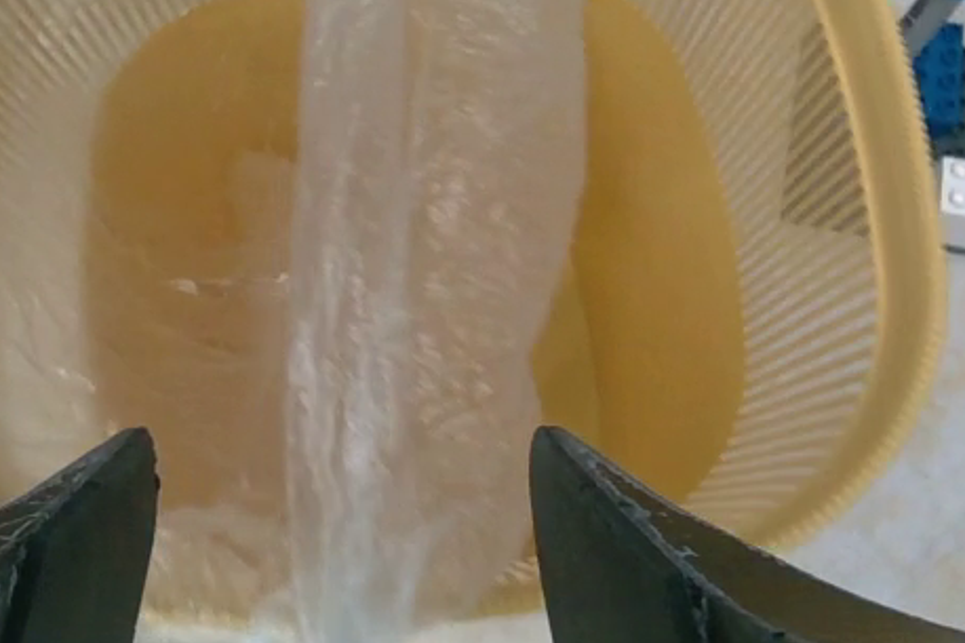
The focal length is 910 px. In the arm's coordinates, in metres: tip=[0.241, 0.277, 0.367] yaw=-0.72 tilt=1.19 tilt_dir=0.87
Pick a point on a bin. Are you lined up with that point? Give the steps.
Bin: at (734, 361)
Spot straight below the gripper: (351, 469)
Offset right in the image ≈ 0.117 m
Offset up in the image ≈ 0.050 m
Image right, in the arm's axes = (cos(yaw), sin(yaw)) = (cos(-0.72), sin(-0.72)) = (0.752, -0.659)
Image up, in the arm's axes = (-sin(yaw), cos(yaw)) = (0.659, 0.752)
Move = offset right × image right + offset up × image up = 0.117 × (0.752, -0.659) + 0.050 × (0.659, 0.752) = (0.121, -0.040) m
Target = tip + move = (0.241, 0.277) + (0.121, -0.040) = (0.362, 0.237) m
Length of the move = √(0.121² + (-0.040)²) = 0.127 m
Lined up (within 0.02 m)? 0.127 ≥ 0.02, so no
